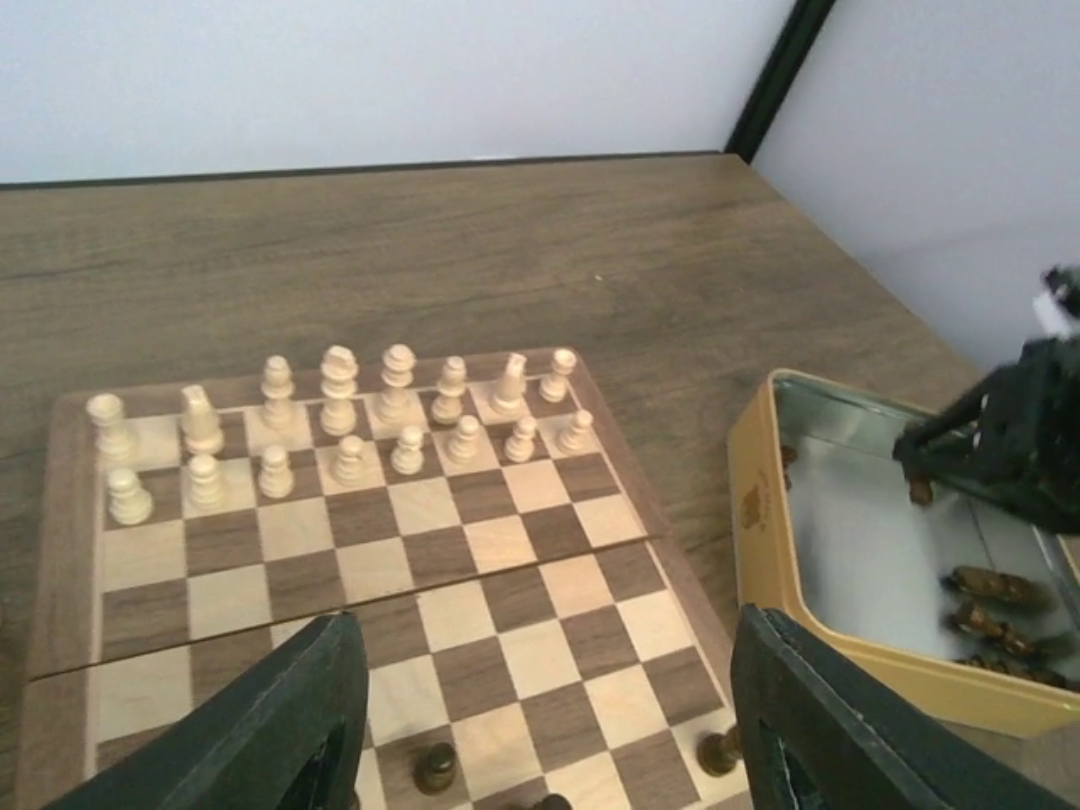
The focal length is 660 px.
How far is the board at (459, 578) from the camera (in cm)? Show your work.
Real span ≈ 29.1 cm
Edge pixels: (41, 578), (692, 578)
Apparent span = 692 - 41 = 651 px
Distance = focal length × real span / apparent span = 660 × 29.1 / 651 = 29.5 cm
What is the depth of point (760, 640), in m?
0.084
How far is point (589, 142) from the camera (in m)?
0.706
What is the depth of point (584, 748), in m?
0.275
